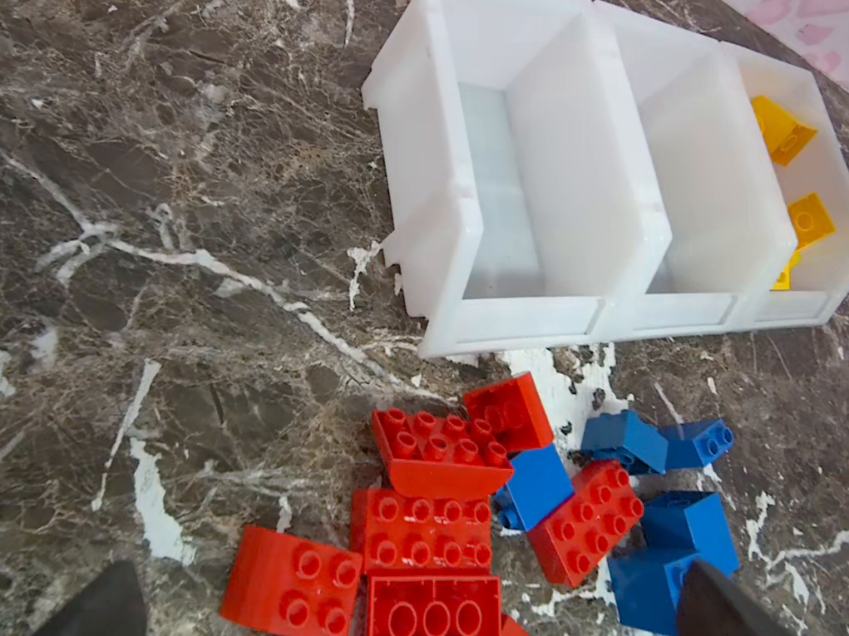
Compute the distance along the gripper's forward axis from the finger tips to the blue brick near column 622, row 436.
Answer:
The blue brick near column 622, row 436: 17.0 centimeters.
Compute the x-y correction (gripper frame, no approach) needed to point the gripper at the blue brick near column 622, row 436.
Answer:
Go 11.6 centimeters right and 12.2 centimeters down.
